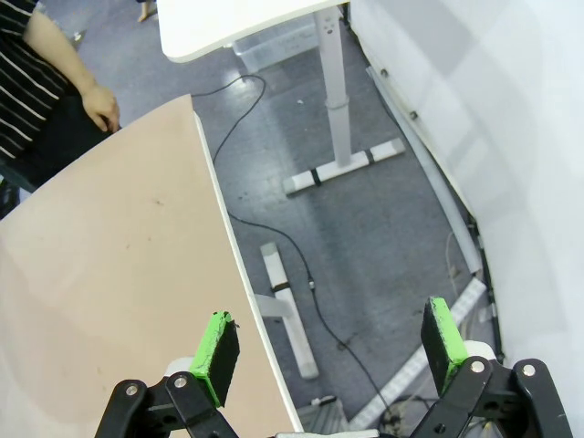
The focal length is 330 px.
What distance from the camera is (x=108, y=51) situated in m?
1.803

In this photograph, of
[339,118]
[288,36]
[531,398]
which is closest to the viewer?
[531,398]

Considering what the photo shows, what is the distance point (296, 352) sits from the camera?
1083 millimetres

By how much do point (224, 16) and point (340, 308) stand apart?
97.3cm

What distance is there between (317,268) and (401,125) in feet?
2.194

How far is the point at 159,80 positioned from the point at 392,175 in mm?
1348

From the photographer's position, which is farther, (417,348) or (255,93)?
(255,93)

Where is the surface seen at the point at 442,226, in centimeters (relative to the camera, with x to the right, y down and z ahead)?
(56.0, 0.5, 115.4)

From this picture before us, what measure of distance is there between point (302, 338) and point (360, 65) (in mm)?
1221

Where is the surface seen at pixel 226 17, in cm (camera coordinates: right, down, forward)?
(-10.4, -32.8, 44.4)

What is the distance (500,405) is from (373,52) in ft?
4.892

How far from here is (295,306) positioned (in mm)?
1134

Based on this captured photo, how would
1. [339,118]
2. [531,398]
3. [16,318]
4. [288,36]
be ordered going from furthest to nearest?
[288,36]
[339,118]
[16,318]
[531,398]

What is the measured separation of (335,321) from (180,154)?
2.941 ft

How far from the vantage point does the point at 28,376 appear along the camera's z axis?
0.345 m

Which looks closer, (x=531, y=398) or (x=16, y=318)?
(x=531, y=398)

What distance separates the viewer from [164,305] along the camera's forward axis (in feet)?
1.142

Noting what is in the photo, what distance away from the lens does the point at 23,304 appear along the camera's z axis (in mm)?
375

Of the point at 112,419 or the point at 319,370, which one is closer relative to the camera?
the point at 112,419

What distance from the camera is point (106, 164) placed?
0.410 metres

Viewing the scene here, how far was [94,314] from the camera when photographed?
1.169ft

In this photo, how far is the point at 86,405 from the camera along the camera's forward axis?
0.327m

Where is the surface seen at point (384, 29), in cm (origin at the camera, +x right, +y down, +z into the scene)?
(34.5, -73.4, 105.6)
